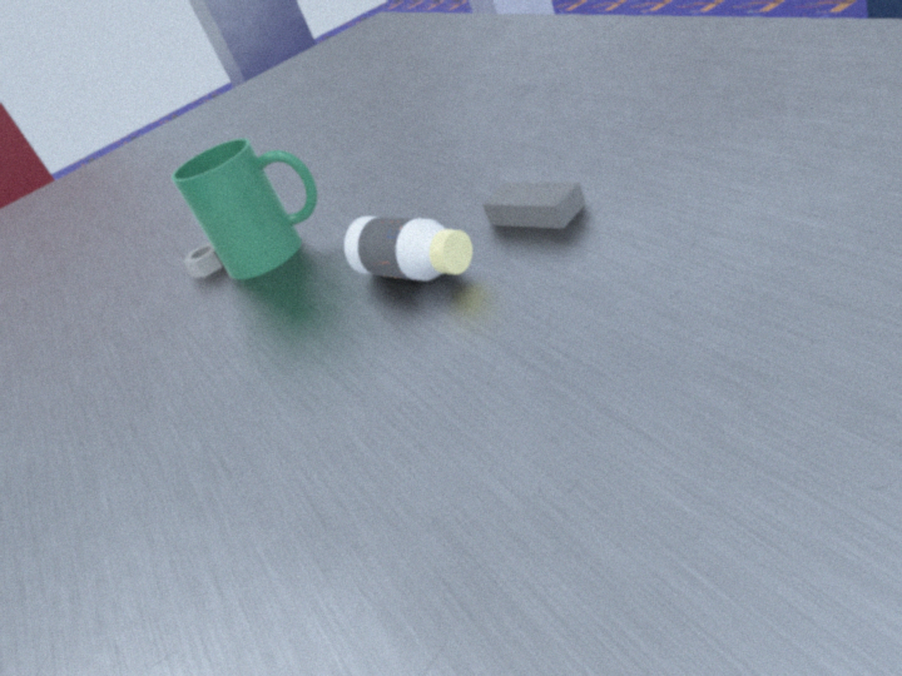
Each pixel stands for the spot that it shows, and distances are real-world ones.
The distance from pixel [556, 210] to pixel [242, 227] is 10.8 inches.
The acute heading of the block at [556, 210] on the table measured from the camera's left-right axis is 39 degrees.
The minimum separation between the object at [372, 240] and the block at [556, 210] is 1.7 inches.
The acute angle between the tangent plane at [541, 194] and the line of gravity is 90 degrees.
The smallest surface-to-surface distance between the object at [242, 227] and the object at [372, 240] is 4.0 inches.
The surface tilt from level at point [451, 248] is 90 degrees.
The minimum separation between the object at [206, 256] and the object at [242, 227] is 0.4 inches.
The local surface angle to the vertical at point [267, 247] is 0 degrees.
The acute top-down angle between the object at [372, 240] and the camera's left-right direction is 39 degrees.
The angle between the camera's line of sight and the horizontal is 32 degrees.
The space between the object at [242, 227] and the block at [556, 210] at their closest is 6.6 inches.
